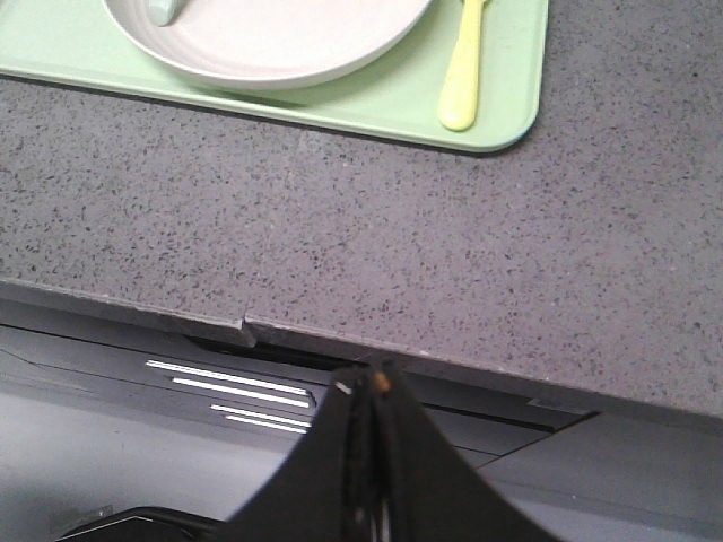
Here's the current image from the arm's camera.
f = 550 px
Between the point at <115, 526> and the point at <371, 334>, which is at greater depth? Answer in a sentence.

My answer is the point at <115, 526>.

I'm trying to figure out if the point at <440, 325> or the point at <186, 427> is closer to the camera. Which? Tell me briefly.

Should be the point at <440, 325>.

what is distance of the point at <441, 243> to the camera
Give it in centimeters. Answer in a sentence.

Its depth is about 30.9 cm.

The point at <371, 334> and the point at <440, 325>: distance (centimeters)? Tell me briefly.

Approximately 3.6 cm.

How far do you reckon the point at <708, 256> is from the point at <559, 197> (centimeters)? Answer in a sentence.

They're about 8.3 cm apart.

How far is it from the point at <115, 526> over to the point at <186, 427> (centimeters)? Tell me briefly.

Close to 21.7 cm.

